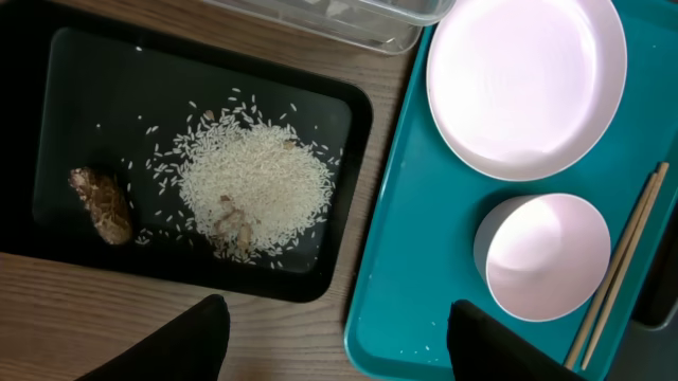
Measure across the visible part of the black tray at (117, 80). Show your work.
Real size: about 20.0 cm
Opposite edges: (149, 275), (189, 42)
Size in the image = sqrt((189 - 149)^2 + (275 - 42)^2) = 236 px
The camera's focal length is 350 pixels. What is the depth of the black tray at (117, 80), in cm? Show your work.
Depth = focal length * real size / size in the image = 350 * 20.0 / 236 = 29.7 cm
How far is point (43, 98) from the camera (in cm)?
27.3
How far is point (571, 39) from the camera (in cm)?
31.6
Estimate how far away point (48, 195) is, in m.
0.287
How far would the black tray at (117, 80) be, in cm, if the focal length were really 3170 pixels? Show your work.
Depth = focal length * real size / size in the image = 3170 * 20.0 / 236 = 268.6 cm
